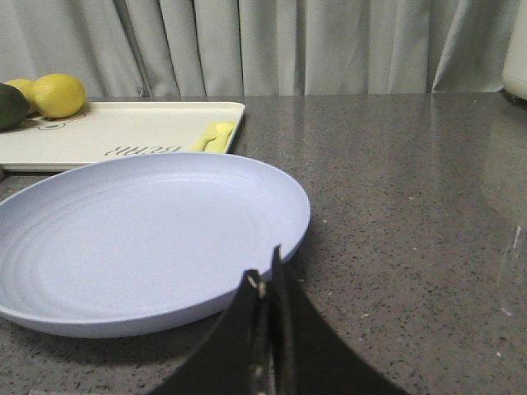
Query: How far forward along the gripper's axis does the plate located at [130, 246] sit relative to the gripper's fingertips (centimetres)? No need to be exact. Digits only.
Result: 16
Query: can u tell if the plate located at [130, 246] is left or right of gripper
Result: left
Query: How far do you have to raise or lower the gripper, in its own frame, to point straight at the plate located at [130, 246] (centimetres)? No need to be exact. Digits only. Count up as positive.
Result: -7
